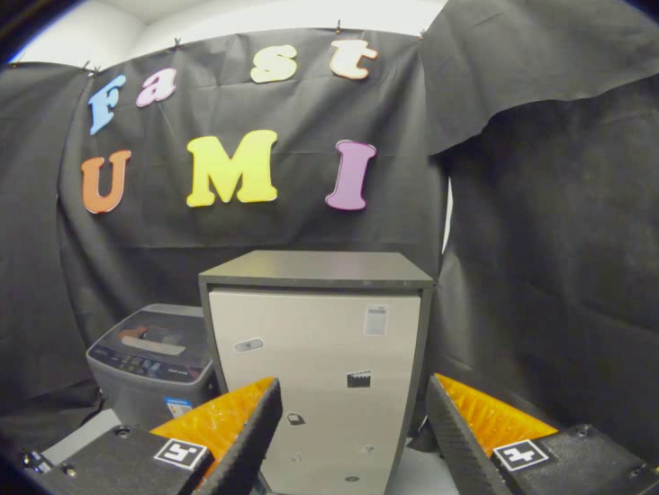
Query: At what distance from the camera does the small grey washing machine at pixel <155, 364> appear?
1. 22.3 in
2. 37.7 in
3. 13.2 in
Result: 1
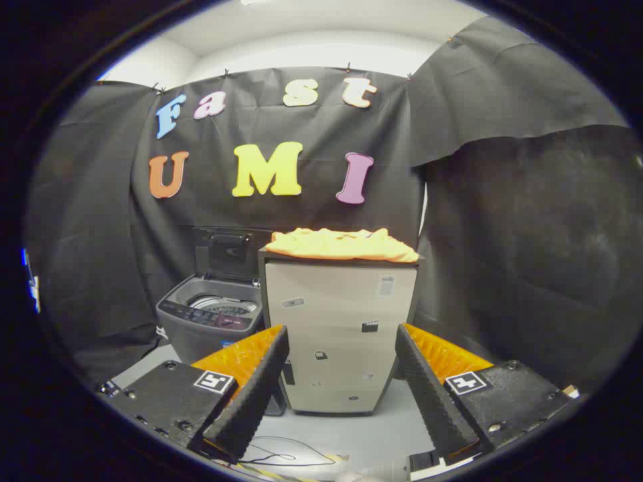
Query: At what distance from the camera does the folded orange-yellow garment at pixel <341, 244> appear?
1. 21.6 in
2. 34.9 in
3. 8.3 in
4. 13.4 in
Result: 1
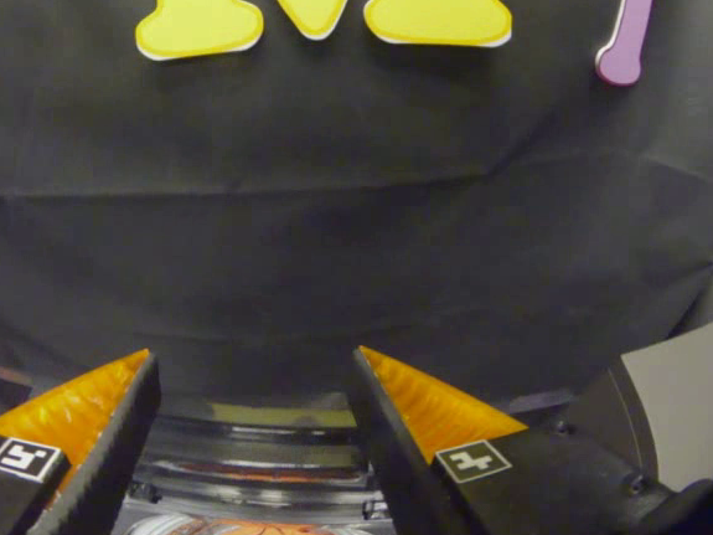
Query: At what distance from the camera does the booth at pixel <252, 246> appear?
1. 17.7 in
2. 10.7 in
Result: 1
